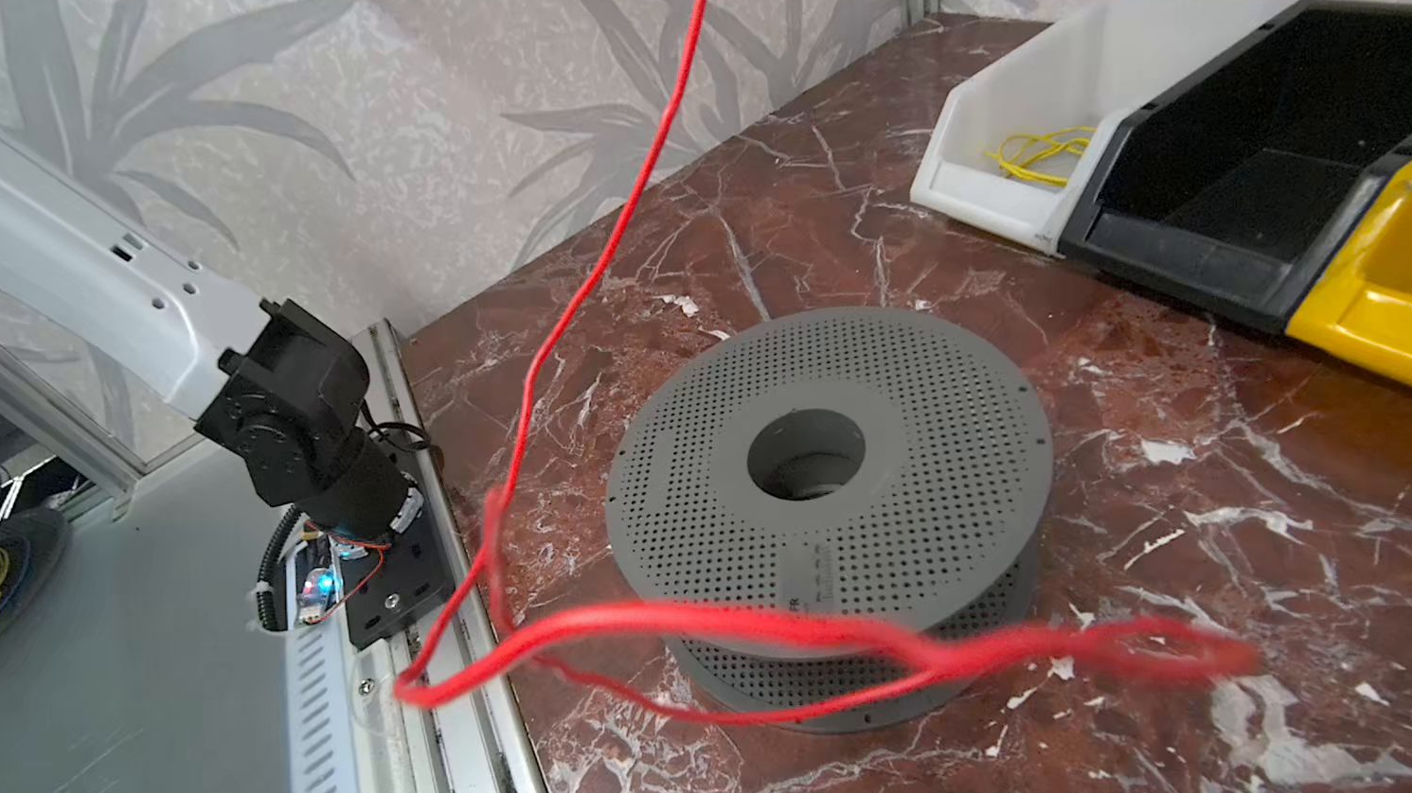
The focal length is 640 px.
<question>If you stood opposite the camera facing the lens, which side is the white plastic bin at (1127, 44) on, right or left?</question>
<answer>left</answer>
<question>Which side of the image centre has room free of the white plastic bin at (1127, 44), right or left?</question>
<answer>left</answer>
